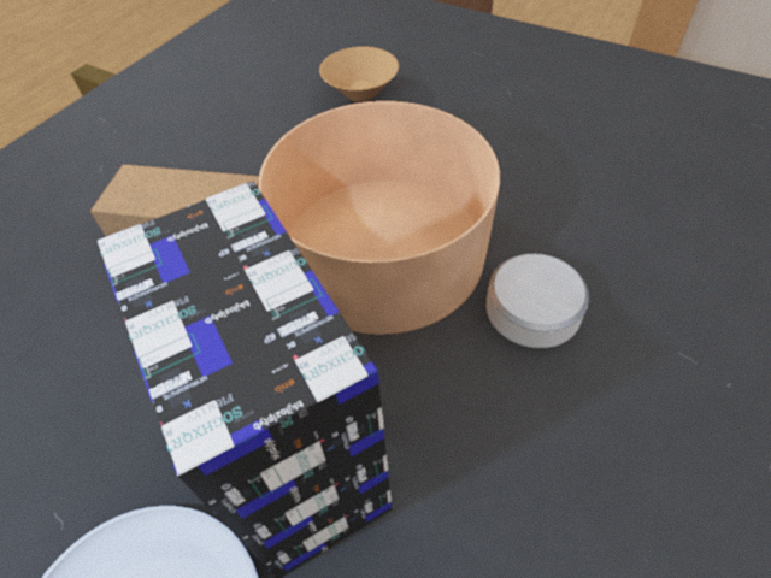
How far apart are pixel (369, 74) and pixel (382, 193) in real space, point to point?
approx. 23 cm
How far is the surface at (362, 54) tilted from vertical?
approx. 40 degrees
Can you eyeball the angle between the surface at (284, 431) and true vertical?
approx. 0 degrees
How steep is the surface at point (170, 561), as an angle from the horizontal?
approx. 0 degrees
